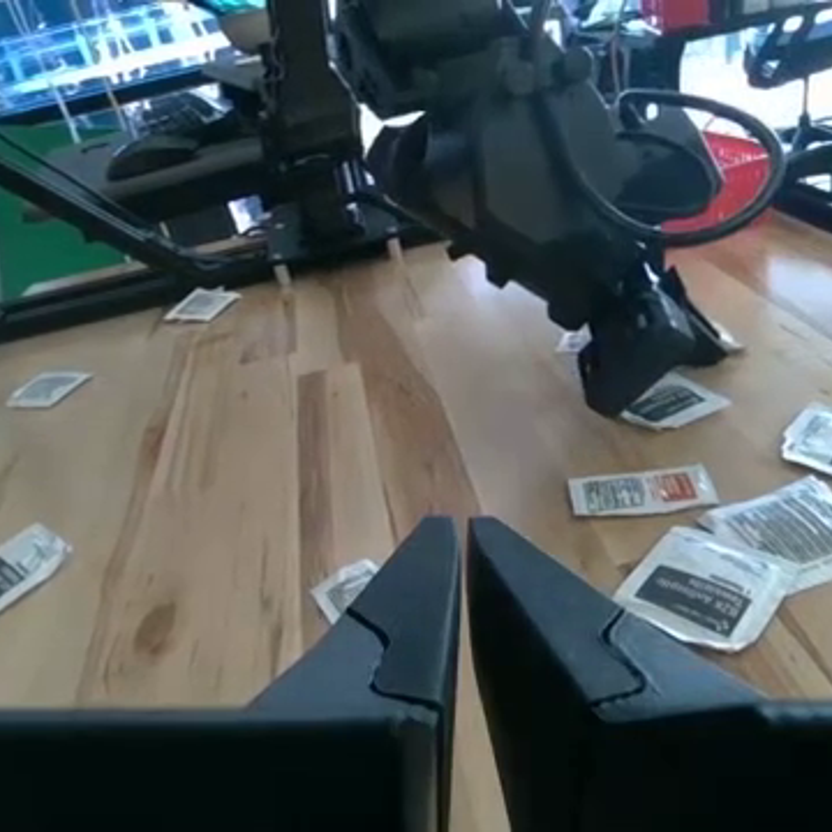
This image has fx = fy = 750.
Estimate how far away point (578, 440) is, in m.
0.387
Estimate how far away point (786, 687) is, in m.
0.243
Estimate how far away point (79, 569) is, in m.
0.373
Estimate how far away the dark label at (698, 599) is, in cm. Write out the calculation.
Actual span ≈ 3.5 cm
Opposite edges: (648, 577), (739, 618)
Span in pixels = √((739 - 648)² + (618 - 577)²) = 100 px
Depth = focal length · actual span / span in pixels = 750 · 3.5 / 100 = 26.2 cm
